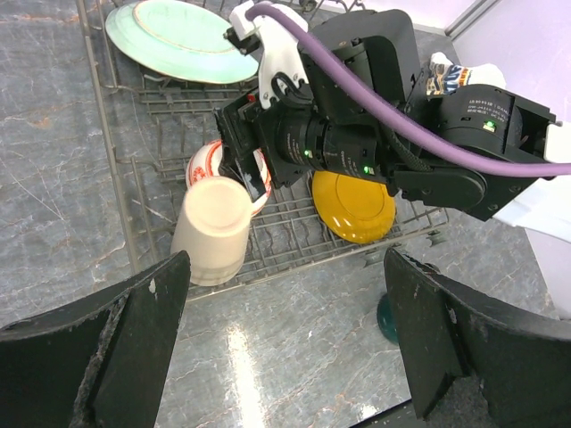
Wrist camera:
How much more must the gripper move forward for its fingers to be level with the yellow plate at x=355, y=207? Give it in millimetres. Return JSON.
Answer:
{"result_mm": 262}
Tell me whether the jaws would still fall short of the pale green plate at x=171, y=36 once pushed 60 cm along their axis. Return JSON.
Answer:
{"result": false}
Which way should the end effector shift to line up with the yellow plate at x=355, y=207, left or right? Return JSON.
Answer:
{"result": "right"}
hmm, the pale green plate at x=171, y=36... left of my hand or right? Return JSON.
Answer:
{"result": "left"}
